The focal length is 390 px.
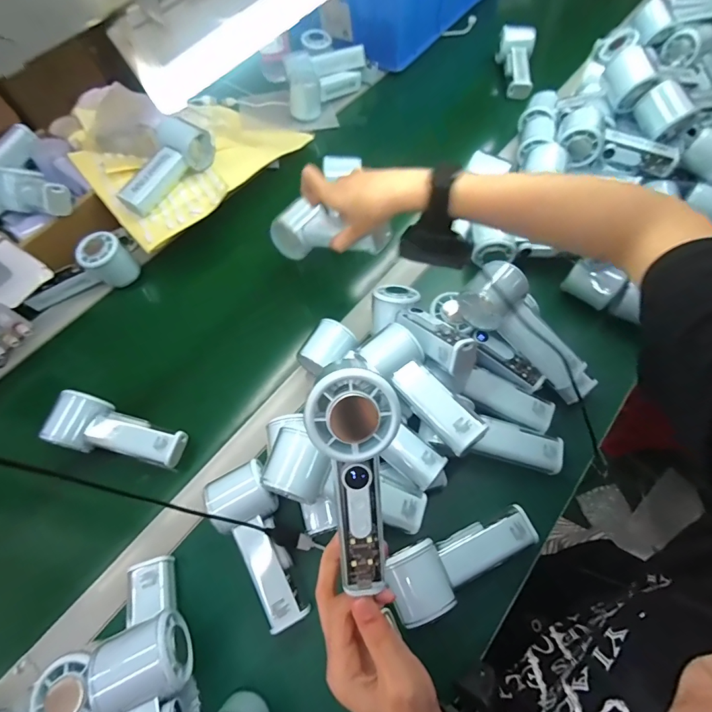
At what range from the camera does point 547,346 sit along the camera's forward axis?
1.306 feet

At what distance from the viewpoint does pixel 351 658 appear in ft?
0.850

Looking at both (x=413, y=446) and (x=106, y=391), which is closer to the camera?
(x=413, y=446)

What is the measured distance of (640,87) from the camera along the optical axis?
540mm

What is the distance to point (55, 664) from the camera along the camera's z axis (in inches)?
12.77

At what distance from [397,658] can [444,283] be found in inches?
17.55

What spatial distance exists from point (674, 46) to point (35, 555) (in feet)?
5.129

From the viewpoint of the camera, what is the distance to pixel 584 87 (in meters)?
0.671

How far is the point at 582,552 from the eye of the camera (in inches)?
19.56

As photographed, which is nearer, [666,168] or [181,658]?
[181,658]

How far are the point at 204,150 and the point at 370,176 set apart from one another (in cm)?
34.4

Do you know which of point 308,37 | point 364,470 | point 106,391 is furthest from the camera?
point 308,37

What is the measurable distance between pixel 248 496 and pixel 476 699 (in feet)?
0.817

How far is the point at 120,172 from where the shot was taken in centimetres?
58.1

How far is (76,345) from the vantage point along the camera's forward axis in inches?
23.42

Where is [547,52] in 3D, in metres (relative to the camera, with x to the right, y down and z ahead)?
(0.626, -0.991, 1.278)

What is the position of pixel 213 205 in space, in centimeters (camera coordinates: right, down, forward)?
(-19.8, -21.0, 54.6)

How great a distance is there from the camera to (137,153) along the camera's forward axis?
627 mm

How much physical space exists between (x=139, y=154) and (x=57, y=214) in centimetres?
17.2

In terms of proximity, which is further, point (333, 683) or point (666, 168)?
point (666, 168)

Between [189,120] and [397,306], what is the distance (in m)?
0.447

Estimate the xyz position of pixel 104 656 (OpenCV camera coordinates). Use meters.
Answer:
(-0.197, 0.236, 0.307)

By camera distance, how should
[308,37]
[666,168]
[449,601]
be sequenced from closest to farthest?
[449,601] < [666,168] < [308,37]
